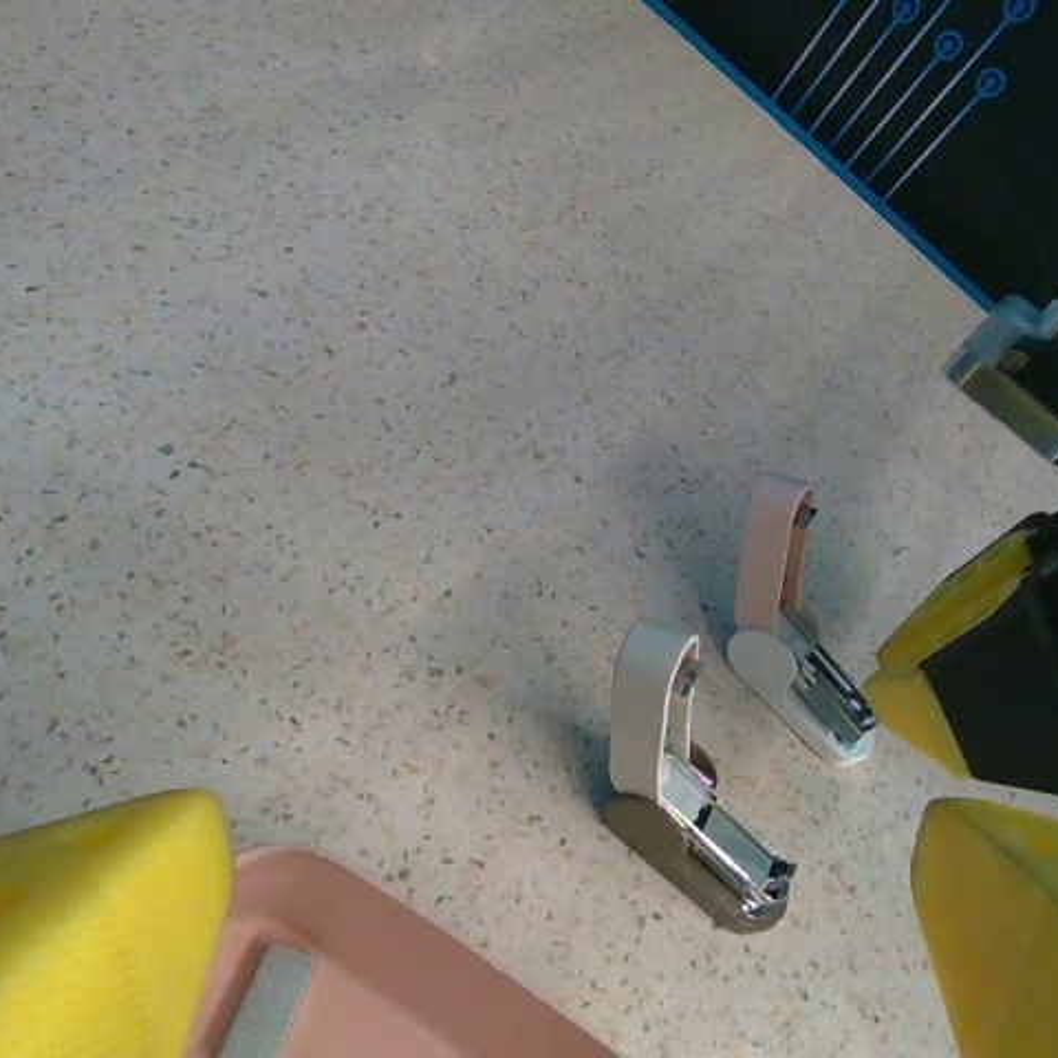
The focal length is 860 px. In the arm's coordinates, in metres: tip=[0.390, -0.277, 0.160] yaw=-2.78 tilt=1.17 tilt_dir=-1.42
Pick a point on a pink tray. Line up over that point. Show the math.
Pink tray: at (397, 990)
Going straight down, the gripper lands at: (301, 1008)
Error right in the picture ≈ 0.022 m
Error up in the picture ≈ 0.005 m
Picture right, in the arm's axes = (cos(yaw), sin(yaw)) = (cos(-2.78), sin(-2.78)) = (-0.935, -0.354)
Picture up, in the arm's axes = (-sin(yaw), cos(yaw)) = (0.354, -0.935)
Move = error right × picture right + error up × picture up = 0.022 × (-0.935, -0.354) + 0.005 × (0.354, -0.935) = (-0.019, -0.012) m
Goal = tip + move = (0.390, -0.277) + (-0.019, -0.012) = (0.371, -0.289) m
Length of the move = √((-0.019)² + (-0.012)²) = 0.022 m
Lined up to begin with (within 0.02 m)? 0.022 ≥ 0.02, so no
